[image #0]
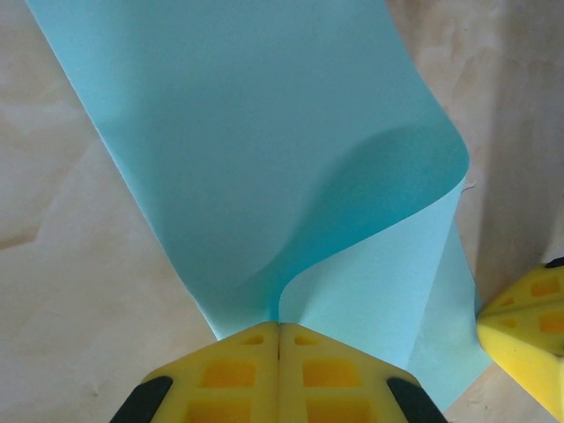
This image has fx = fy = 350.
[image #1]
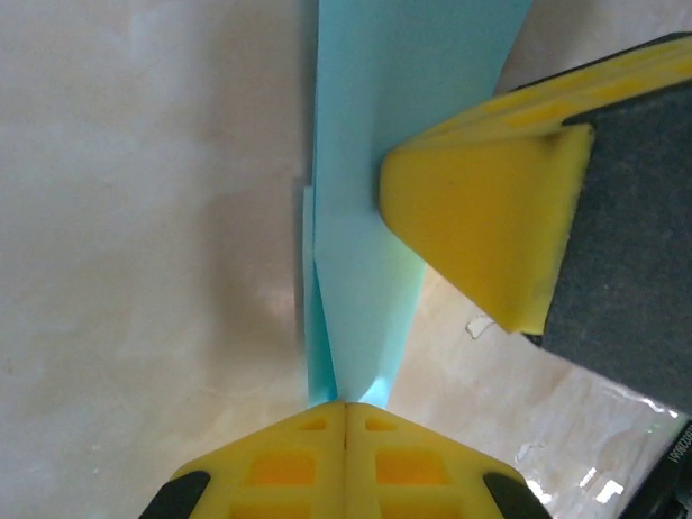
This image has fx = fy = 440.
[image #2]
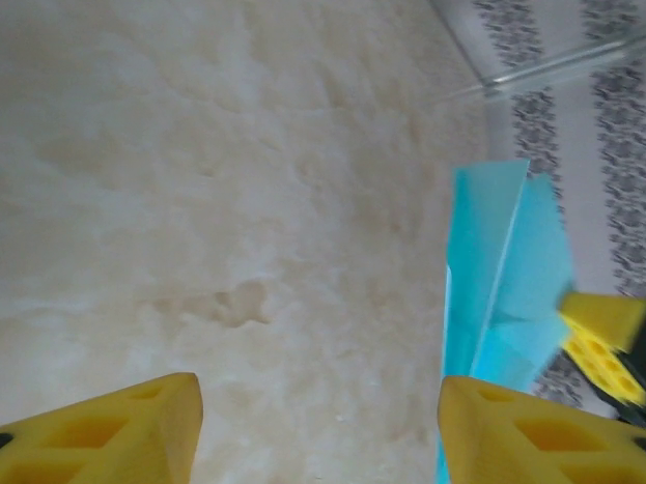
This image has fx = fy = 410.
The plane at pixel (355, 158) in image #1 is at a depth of 3.4 inches.
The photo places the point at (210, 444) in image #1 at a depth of 3.3 inches.
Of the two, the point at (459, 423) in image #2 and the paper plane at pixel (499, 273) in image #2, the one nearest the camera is the point at (459, 423) in image #2.
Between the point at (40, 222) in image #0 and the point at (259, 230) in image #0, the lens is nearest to the point at (40, 222) in image #0.
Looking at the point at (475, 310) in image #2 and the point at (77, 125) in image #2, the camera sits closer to the point at (77, 125) in image #2.
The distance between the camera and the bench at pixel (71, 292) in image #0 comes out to 3.2 inches.
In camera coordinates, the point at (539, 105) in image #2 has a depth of 30.9 inches.
